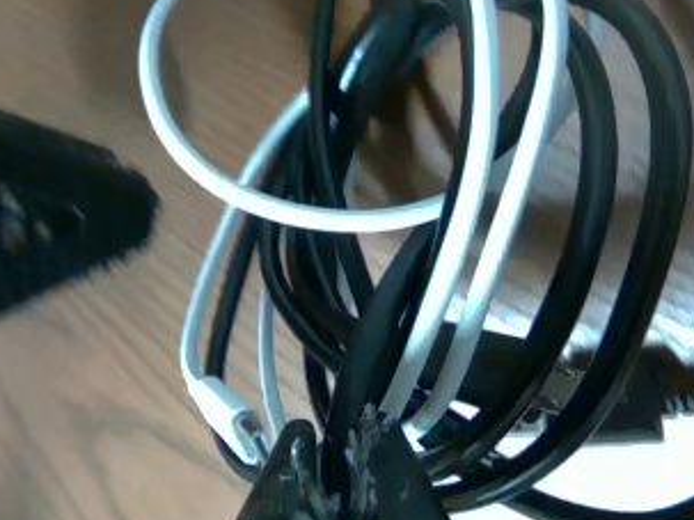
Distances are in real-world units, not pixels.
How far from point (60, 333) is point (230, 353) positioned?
0.297 feet

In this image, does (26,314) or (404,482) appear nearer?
(404,482)

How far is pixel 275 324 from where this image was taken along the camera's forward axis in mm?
203

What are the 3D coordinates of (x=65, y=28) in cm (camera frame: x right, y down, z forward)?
(-9.2, -7.6, 23.6)

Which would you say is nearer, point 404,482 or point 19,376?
point 404,482

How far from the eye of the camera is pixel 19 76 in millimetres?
257

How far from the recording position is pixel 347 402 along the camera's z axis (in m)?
0.095

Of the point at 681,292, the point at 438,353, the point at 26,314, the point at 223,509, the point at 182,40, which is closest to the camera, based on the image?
the point at 438,353

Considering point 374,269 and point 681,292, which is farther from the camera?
point 374,269

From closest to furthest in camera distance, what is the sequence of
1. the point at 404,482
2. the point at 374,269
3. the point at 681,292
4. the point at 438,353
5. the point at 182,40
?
the point at 404,482
the point at 438,353
the point at 681,292
the point at 374,269
the point at 182,40

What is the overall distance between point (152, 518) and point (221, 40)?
165 mm

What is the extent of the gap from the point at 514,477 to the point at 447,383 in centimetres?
2.3

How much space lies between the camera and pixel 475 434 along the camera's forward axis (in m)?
0.110

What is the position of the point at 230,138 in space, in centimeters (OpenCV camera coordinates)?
(-3.2, -3.3, 20.0)

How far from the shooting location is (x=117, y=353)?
0.253 metres

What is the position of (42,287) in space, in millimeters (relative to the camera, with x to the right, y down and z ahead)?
(-61, 5, 147)

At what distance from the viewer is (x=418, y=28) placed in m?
0.142

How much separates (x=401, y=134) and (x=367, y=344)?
0.259ft

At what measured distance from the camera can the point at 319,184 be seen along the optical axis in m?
0.159

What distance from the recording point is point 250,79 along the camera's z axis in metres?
0.192

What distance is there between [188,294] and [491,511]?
106 millimetres

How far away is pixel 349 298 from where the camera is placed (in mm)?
159
